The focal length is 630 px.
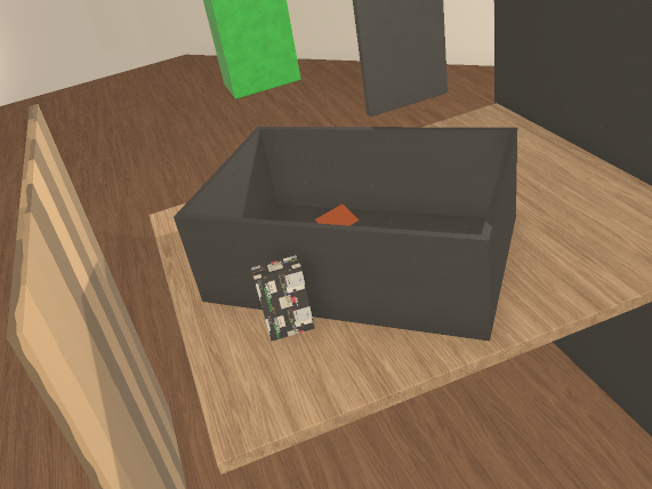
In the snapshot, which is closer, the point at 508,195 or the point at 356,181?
the point at 508,195

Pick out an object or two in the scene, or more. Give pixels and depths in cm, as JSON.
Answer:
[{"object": "box", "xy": [283, 297], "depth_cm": 116.8}, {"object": "tile", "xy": [338, 217], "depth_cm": 140.1}]

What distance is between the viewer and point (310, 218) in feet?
5.09

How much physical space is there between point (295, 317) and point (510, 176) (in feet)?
1.66

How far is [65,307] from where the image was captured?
1.03 metres

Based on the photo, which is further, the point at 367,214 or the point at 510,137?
the point at 367,214

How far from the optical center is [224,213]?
1382mm

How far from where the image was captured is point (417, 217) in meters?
1.49

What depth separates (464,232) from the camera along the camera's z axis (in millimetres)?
1409

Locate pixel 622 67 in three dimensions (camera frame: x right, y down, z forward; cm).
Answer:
(65.1, -38.7, 141.1)

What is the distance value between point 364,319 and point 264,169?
519 millimetres

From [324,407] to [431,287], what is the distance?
0.28m

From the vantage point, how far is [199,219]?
1207mm

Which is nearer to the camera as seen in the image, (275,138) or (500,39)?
(275,138)

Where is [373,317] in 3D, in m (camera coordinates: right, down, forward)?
(0.090, 0.137, 1.200)

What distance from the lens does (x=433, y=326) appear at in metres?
1.16

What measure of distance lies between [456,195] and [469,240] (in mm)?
430

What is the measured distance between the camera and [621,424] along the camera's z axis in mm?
1811
